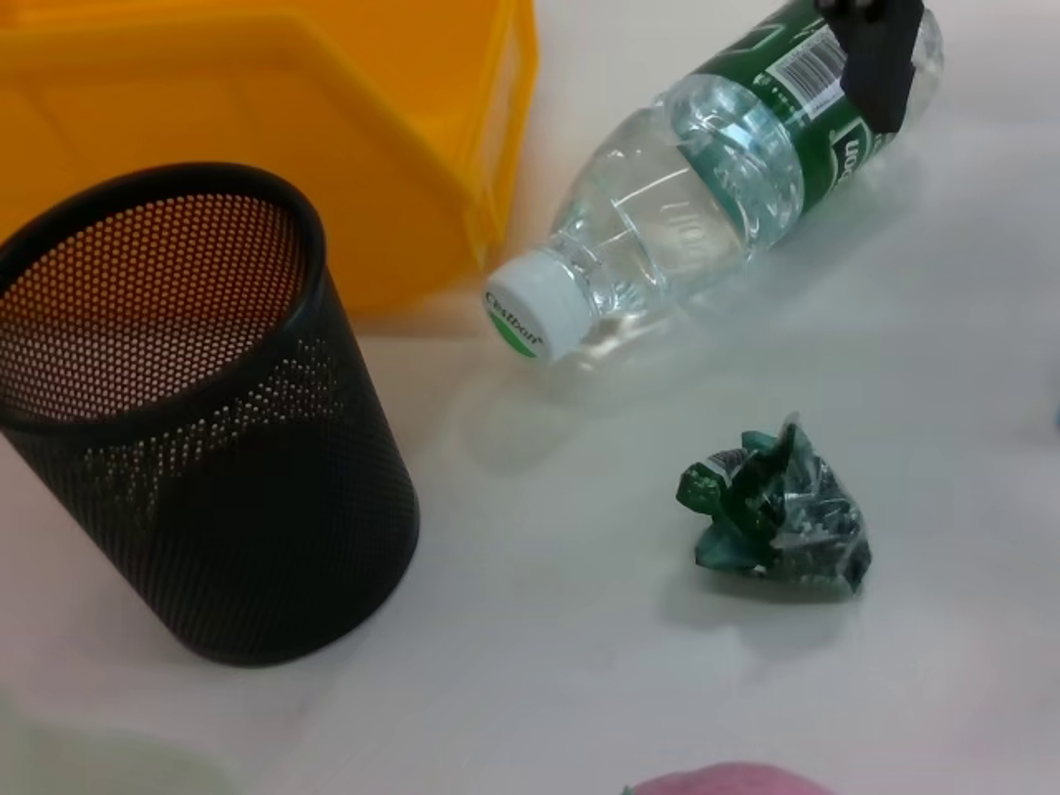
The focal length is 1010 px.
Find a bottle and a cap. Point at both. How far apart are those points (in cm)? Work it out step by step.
Bottle: pixel (713, 173), depth: about 29.7 cm
Cap: pixel (539, 307), depth: about 28.1 cm
Difference in the image plane: about 6.6 cm
Depth difference = 29.7 - 28.1 = 1.6 cm
Total distance = sqrt(difference in the image plane^2 + depth difference^2) = sqrt(6.6^2 + 1.6^2) = 6.8 cm
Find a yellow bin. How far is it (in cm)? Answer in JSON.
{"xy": [388, 106], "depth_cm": 26.9}
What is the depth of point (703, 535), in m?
0.257
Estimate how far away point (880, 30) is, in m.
0.305
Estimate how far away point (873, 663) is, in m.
0.243
